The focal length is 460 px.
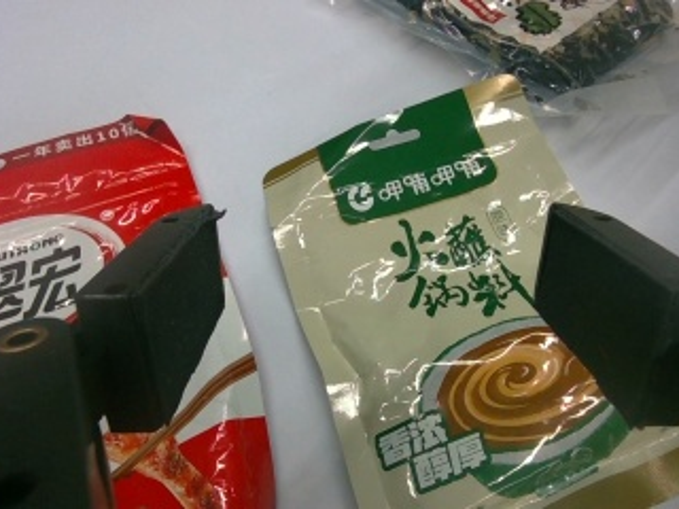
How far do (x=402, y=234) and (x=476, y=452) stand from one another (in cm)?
9.2

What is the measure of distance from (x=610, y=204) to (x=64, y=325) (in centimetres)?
22.4

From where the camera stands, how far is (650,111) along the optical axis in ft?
0.809

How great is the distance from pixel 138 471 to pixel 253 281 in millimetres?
78

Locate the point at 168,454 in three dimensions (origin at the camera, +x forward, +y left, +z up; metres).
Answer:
(0.145, 0.053, -0.063)

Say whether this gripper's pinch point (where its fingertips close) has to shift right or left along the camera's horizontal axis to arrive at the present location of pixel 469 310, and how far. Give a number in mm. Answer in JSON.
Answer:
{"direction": "right", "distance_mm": 41}

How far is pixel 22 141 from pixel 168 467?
0.597 ft

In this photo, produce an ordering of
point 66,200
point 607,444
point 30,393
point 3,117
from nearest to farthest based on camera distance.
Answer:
point 30,393 < point 607,444 < point 66,200 < point 3,117

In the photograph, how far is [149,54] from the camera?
26.6 centimetres

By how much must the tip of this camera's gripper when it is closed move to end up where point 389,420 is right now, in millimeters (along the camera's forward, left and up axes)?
(45, -9, -60)

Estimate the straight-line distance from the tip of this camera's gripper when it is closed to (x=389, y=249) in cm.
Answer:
8.9

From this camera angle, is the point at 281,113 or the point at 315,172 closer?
the point at 315,172

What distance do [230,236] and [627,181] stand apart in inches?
7.54

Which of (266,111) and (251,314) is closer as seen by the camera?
(251,314)

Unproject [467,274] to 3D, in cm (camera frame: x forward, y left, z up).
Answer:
(18.5, -5.2, -0.8)

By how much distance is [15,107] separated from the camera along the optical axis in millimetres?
242

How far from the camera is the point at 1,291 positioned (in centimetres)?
18.3

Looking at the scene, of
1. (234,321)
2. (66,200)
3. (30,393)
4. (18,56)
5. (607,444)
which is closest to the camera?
(30,393)

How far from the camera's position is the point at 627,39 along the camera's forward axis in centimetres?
25.9

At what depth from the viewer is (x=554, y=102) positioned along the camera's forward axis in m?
0.224

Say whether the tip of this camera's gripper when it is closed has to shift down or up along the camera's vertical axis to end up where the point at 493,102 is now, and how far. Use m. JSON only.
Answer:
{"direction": "up", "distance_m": 0.066}

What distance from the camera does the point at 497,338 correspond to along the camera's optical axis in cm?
16.0

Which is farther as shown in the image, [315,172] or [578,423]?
[315,172]

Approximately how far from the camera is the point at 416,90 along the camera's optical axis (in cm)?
25.2

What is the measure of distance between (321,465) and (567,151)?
0.190 m

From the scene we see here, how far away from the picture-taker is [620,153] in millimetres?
231

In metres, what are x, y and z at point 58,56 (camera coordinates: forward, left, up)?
(0.264, 0.160, 0.113)
